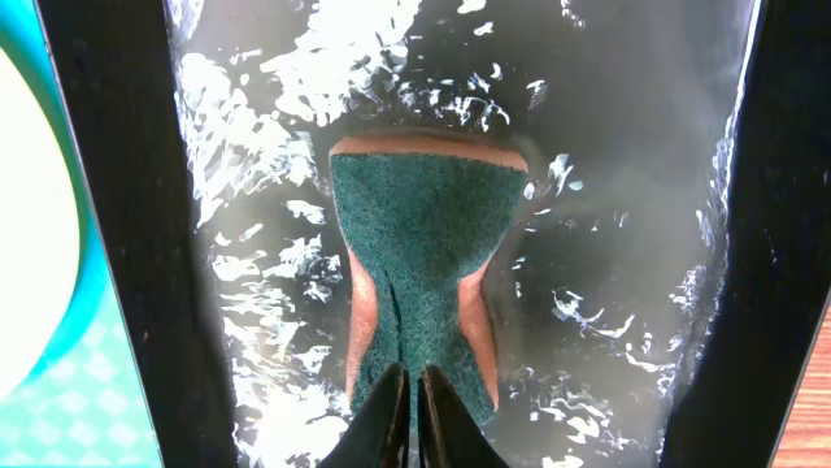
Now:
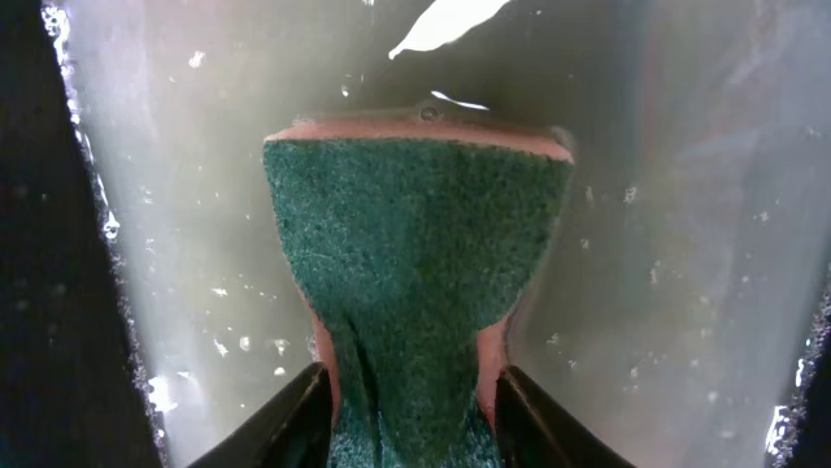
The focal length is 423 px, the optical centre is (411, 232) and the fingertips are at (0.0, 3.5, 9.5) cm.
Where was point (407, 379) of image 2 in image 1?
[420, 307]
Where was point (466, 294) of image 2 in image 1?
[458, 253]
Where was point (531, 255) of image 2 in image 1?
[499, 229]
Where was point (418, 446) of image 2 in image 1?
[425, 352]
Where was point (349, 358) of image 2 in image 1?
[385, 294]
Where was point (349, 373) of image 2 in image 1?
[384, 304]
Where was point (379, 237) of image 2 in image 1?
[405, 216]
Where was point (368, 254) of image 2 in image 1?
[397, 226]
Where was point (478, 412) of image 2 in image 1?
[460, 333]
